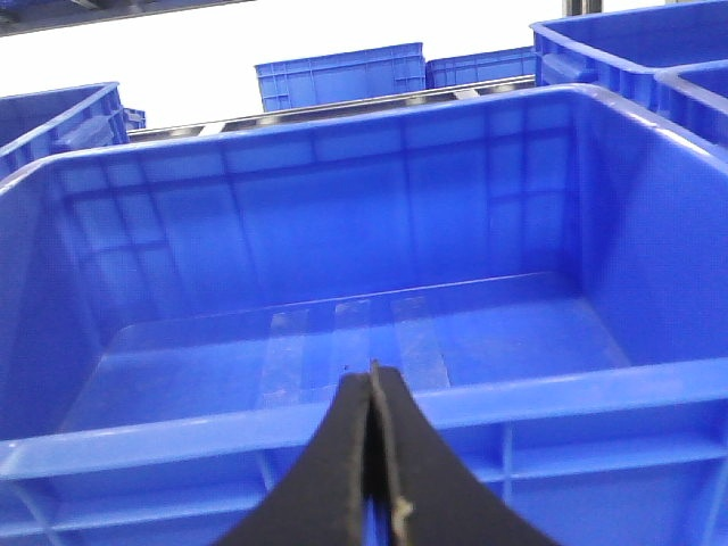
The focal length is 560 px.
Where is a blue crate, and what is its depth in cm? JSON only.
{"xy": [382, 71], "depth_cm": 132.7}
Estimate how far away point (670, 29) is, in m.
0.697
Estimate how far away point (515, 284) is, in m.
0.474
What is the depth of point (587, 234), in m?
0.425
